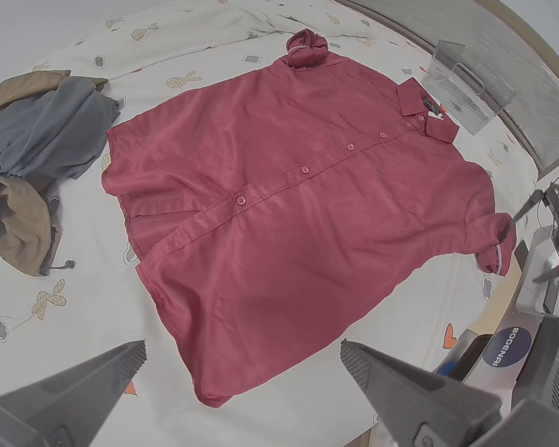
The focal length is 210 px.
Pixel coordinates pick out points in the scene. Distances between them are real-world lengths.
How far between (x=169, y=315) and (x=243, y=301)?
82 millimetres

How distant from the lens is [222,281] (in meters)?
0.229

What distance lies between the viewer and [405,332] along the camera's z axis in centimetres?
23.7

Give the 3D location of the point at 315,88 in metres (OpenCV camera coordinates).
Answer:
(0.079, -0.267, 0.381)

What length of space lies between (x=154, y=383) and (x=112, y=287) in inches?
5.26

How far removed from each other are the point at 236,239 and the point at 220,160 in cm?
12.5

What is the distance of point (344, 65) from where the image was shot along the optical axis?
43.1 cm

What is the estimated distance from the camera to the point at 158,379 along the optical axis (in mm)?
170

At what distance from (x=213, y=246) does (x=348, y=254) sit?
16.7 cm

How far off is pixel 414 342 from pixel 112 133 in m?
0.565

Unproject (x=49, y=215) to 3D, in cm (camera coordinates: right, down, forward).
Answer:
(-35.9, -2.2, 20.5)

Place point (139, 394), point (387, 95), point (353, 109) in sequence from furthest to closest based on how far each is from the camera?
point (387, 95) → point (353, 109) → point (139, 394)

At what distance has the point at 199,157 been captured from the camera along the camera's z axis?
0.293 metres

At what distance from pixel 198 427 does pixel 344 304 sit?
0.723 feet

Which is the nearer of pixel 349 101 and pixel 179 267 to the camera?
pixel 179 267

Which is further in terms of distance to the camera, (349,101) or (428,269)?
(349,101)

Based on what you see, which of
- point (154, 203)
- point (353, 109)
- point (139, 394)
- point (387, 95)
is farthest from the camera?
point (387, 95)

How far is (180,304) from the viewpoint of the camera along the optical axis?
0.618ft

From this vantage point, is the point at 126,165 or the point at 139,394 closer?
the point at 139,394

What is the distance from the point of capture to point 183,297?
0.196m

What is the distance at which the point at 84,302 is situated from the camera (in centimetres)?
19.0

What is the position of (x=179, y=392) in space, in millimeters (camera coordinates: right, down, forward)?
(-105, 191, 170)

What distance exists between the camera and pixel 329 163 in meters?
0.314
